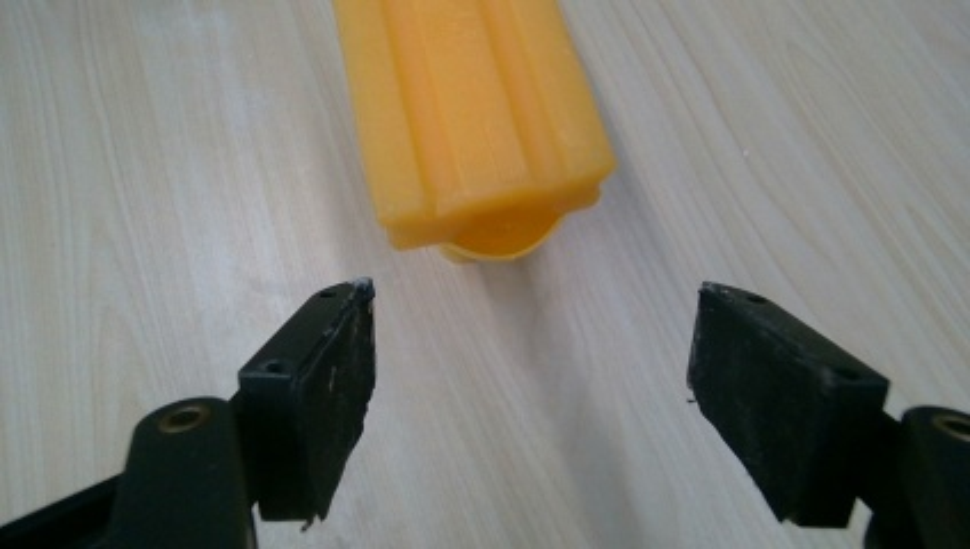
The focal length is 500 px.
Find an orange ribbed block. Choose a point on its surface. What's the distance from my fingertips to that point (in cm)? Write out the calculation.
Where the fingertips would meet: pixel (523, 303), depth ≈ 11.2 cm
Orange ribbed block: pixel (486, 152), depth ≈ 14.3 cm
Ahead = object depth - fingertip depth = 14.3 - 11.2 = 3.1 cm
Right of the fingertips ≈ -0.8 cm
Down from the fingertips ≈ -4.2 cm
Distance = sqrt(ahead^2 + right^2 + down^2) = sqrt(3.1^2 + (-0.8)^2 + (-4.2)^2) = 5.3 cm
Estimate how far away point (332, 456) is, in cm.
7.8
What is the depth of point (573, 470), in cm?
19.8
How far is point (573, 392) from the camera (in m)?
0.207
